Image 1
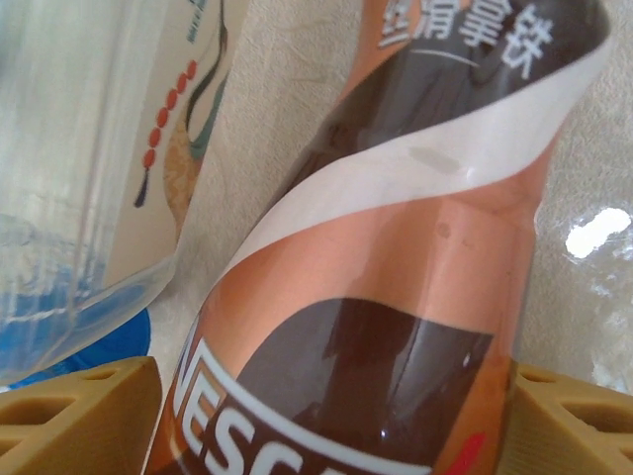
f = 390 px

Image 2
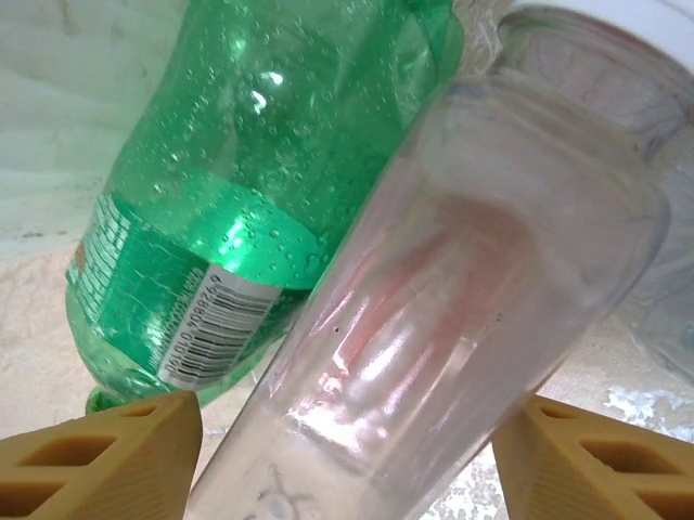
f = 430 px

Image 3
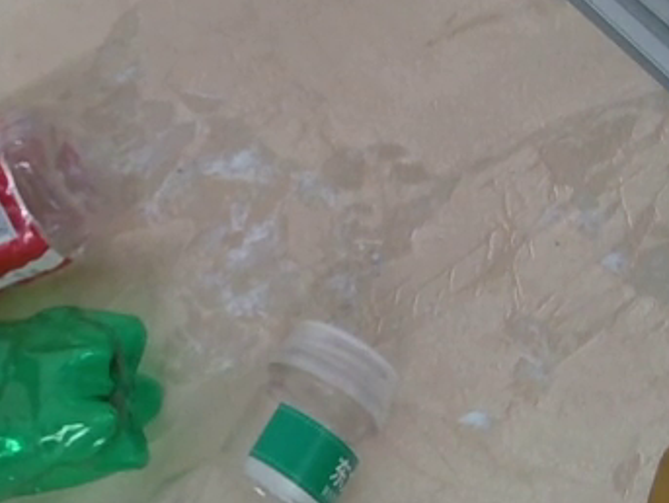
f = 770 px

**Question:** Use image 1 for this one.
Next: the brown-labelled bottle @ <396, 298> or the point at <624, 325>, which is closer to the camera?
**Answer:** the brown-labelled bottle @ <396, 298>

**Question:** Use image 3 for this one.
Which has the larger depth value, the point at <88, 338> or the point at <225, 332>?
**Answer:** the point at <225, 332>

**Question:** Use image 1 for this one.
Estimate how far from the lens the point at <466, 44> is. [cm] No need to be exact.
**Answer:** 5 centimeters

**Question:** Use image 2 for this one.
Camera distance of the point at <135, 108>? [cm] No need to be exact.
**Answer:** 10 centimeters

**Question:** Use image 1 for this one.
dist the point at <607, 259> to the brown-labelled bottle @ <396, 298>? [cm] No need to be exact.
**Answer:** 7 centimeters

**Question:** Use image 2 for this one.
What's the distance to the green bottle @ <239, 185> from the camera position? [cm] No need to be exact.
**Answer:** 9 centimeters

